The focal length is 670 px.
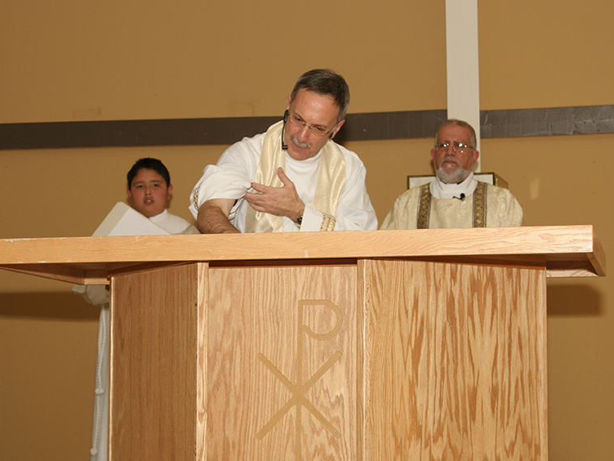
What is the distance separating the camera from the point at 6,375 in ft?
18.8

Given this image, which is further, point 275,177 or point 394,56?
point 394,56

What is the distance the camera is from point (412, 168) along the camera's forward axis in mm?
5444

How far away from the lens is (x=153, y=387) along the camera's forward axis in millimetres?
1673

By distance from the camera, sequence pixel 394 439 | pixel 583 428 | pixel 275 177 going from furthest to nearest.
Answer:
pixel 583 428 > pixel 275 177 > pixel 394 439

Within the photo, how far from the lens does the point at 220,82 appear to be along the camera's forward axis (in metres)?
5.72

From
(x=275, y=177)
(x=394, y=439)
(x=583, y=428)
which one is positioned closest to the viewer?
(x=394, y=439)

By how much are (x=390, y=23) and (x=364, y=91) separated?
1.96 feet

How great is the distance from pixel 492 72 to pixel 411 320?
14.2 ft

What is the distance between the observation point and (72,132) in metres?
5.82

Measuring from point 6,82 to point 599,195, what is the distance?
16.8 ft

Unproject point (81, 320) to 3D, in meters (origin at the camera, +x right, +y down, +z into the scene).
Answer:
(-1.92, 0.77, 5.74)

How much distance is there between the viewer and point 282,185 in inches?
113

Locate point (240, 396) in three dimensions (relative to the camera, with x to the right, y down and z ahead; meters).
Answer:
(-0.15, 0.38, 1.53)

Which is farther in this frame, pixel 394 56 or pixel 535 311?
pixel 394 56

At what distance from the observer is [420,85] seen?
216 inches

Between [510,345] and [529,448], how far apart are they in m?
0.24

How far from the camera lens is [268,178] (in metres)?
2.87

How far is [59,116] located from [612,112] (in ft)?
15.1

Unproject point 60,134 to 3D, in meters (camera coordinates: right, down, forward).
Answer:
(-2.14, -0.83, 5.84)

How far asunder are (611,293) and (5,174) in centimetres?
516

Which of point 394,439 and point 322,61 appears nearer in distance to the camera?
point 394,439

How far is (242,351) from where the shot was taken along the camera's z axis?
1542 mm
